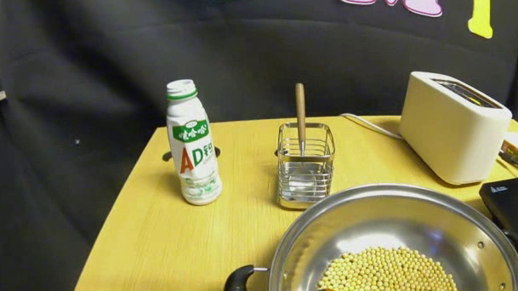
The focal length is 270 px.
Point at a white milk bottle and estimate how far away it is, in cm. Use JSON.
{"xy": [187, 117], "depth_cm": 31.7}
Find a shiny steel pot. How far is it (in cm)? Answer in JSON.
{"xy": [372, 215], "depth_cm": 30.0}
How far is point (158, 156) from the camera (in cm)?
50.4
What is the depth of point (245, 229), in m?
0.347
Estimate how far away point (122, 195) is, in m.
0.410
